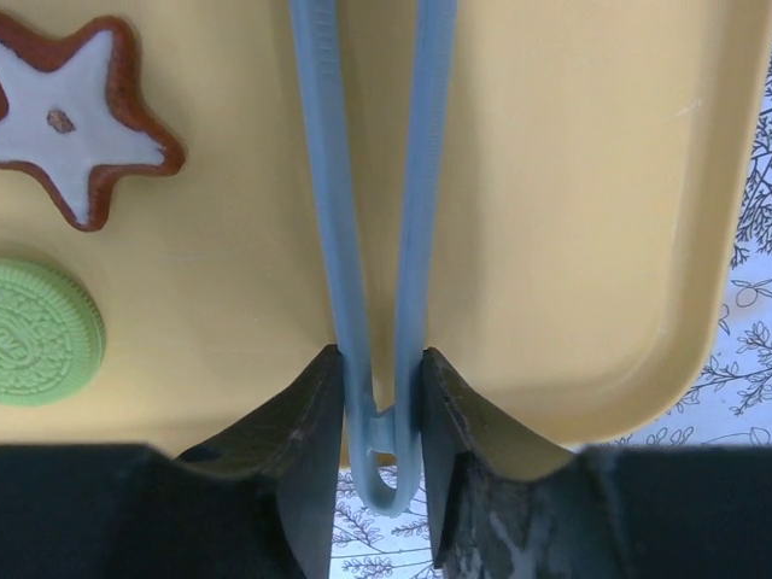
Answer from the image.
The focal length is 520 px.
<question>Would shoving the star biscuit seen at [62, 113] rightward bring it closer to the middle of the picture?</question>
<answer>yes</answer>
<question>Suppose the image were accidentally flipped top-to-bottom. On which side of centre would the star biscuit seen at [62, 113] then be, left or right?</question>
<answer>left</answer>
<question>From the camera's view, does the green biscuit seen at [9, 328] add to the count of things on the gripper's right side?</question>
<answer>no</answer>
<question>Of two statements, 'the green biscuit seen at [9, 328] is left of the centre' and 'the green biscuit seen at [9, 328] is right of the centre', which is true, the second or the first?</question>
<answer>the first</answer>
